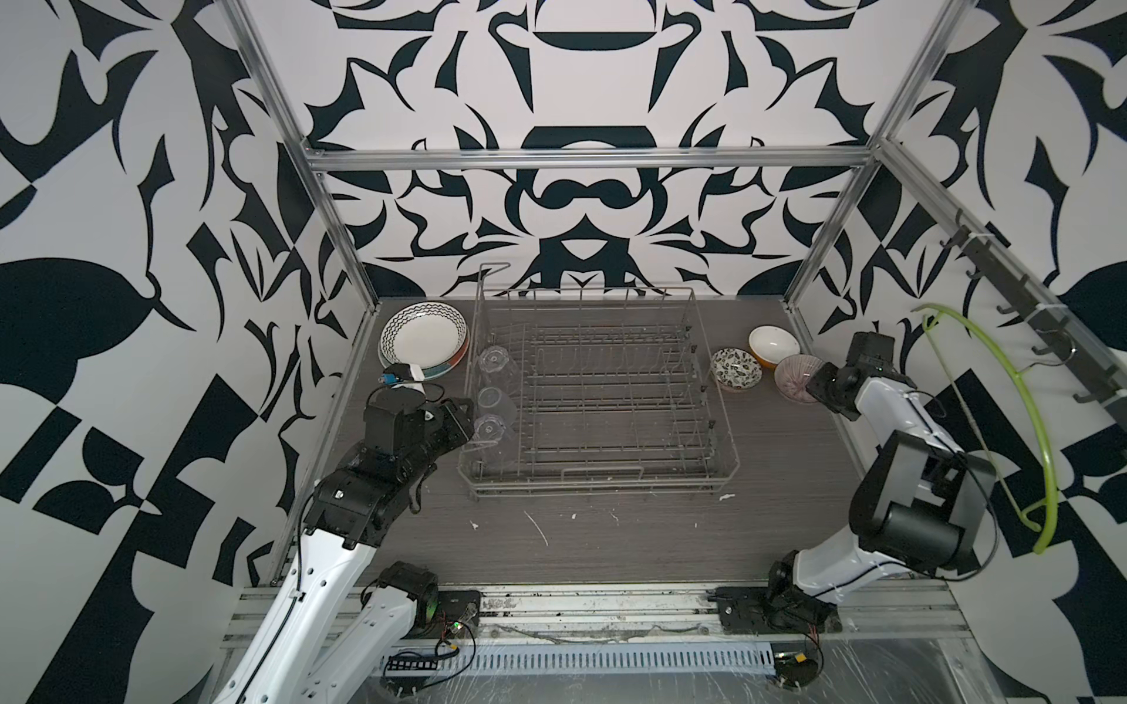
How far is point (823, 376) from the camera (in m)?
0.840
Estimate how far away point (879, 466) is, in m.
0.501
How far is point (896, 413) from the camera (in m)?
0.550
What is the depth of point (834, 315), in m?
1.113
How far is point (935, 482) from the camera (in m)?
0.495
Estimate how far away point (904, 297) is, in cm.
86.9
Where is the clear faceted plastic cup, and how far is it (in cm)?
(545, 438), 98.7 cm
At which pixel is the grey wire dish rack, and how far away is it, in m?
(581, 391), 1.000 m
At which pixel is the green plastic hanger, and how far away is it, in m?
(927, 321), 0.800 m
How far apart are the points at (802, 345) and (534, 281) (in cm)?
73.6
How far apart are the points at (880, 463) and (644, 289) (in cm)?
82.8
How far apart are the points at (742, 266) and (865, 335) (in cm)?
49.7
